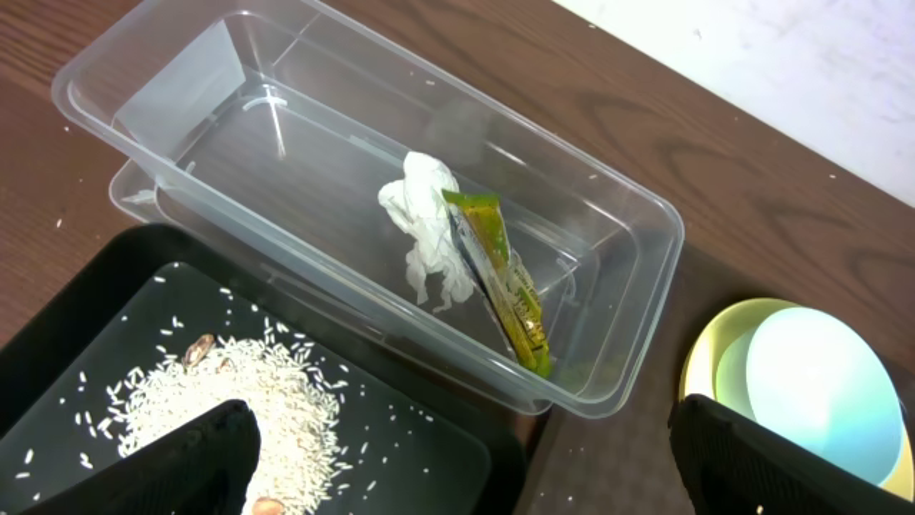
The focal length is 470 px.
> What's the approach distance from the fingertips to the white tissue? Give it in m.
Close to 0.213 metres.
> Could you work out how far sideways the hand needs to shift to line up with the white tissue? Give it in m.
0.025 metres left, roughly.
> How far the fingers are from the black tray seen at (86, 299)? Give it in m.
Estimated at 0.280 metres.
> gripper has to go right for the snack wrapper? Write 1 for yes and 0 for no.
1
